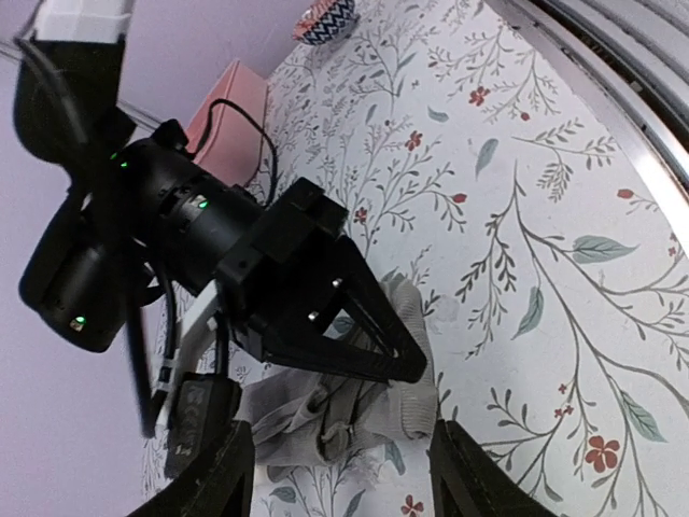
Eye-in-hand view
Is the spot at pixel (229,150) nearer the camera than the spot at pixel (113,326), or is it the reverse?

the spot at pixel (113,326)

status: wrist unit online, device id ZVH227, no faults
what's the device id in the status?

it's ZVH227

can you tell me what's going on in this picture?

a black robot arm is reaching down to a crumpled piece of grey fabric on a white surface with a leafy, red-flowered pattern. a pink box and a patterned bowl sit further back, and a second gripper's fingers show at the near edge.

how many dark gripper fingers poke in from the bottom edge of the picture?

there are two dark fingers coming in from the bottom edge.

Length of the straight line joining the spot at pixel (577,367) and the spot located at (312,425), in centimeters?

approximately 16.1 cm

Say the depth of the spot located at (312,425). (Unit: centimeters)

approximately 21.9 cm

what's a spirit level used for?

it's used to check whether a surface is perfectly horizontal or vertical.

